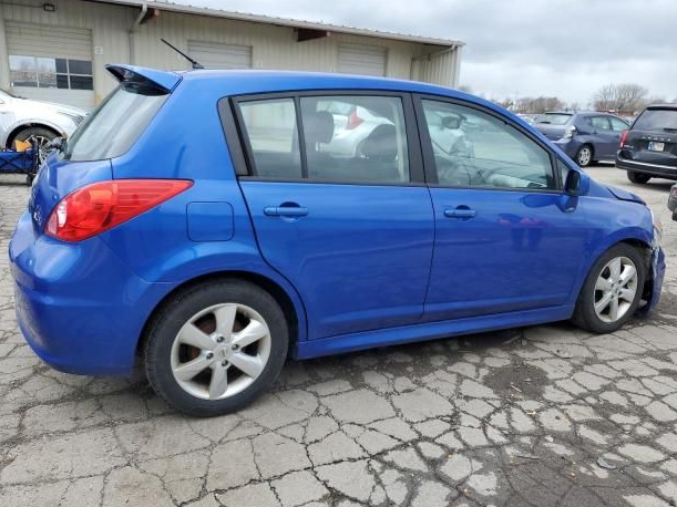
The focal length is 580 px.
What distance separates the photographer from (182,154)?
8.34 ft

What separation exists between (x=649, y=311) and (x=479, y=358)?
1752mm

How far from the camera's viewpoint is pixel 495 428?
2.83m

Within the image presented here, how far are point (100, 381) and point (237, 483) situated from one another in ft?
3.90

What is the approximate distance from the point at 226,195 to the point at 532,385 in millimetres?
2027

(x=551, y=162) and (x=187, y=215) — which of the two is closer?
(x=187, y=215)

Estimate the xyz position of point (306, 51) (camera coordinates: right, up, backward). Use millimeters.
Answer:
(-979, 6148, -17696)

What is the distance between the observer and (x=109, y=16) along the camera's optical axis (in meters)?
14.9

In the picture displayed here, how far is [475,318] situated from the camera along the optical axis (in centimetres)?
347

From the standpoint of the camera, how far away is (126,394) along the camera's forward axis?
2.98 metres

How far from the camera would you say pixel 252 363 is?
2791mm

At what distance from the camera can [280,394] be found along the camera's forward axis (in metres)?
3.08

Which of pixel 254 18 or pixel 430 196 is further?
pixel 254 18

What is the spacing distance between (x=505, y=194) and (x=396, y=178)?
72cm

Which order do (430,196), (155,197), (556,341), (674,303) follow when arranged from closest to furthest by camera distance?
(155,197) < (430,196) < (556,341) < (674,303)

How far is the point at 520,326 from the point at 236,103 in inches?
88.8

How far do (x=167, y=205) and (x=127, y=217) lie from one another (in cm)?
17

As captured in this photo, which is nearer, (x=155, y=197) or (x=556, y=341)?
(x=155, y=197)

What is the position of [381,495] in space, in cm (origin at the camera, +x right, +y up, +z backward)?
(17, -97, -231)

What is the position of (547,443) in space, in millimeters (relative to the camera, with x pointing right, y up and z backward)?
(983, -892, -2728)

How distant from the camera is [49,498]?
7.22 feet

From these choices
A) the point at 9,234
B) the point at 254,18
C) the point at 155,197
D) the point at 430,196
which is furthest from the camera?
the point at 254,18

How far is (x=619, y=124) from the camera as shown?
16.4 meters
